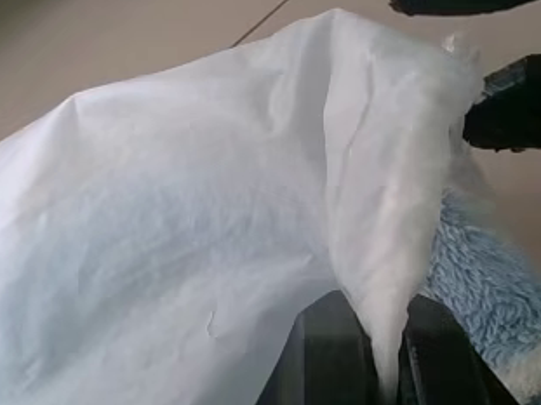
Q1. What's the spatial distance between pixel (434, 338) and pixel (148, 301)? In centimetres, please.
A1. 5.6 centimetres

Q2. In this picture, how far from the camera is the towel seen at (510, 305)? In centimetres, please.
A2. 9.6 centimetres

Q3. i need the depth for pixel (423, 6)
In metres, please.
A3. 0.211 metres

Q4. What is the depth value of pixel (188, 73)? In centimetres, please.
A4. 14.3 centimetres

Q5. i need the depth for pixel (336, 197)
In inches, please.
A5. 4.2 inches

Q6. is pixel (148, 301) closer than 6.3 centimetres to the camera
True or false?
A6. False

